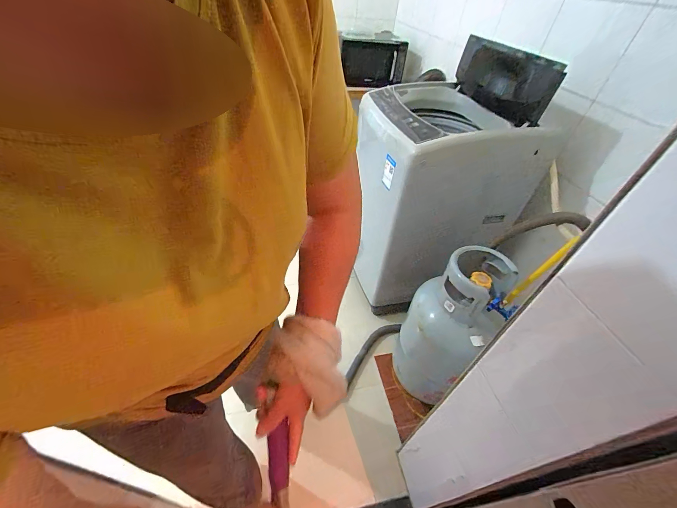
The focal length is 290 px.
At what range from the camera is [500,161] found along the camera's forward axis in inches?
41.76

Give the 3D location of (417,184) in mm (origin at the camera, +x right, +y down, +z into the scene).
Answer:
(358, -315, 1305)

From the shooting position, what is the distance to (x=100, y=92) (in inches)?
5.57

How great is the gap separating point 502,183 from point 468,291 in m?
0.547

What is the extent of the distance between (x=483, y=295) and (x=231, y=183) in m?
0.715

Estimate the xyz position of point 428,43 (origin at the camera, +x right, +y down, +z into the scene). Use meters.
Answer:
(0.570, -1.331, 1.821)

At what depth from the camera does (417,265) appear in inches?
49.60

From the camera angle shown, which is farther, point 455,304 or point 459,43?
point 459,43

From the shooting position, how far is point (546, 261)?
2.830 feet

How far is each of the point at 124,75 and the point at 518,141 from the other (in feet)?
3.854

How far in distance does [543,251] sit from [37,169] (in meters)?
1.086

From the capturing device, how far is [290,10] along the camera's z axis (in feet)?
0.590

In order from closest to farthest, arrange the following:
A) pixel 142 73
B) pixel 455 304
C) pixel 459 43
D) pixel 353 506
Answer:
pixel 142 73, pixel 455 304, pixel 353 506, pixel 459 43

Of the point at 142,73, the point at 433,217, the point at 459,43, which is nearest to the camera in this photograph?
the point at 142,73

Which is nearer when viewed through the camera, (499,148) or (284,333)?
(284,333)

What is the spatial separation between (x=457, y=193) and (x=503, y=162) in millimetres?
198

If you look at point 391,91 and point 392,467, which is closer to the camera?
point 392,467

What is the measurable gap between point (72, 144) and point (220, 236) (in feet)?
0.285

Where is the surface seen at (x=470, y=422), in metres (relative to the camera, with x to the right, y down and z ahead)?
(0.357, 0.458, 0.783)

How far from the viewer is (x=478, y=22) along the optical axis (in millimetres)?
1496

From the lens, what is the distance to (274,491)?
0.391m

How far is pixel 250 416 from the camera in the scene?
1.045m

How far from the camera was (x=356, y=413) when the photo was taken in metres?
1.158
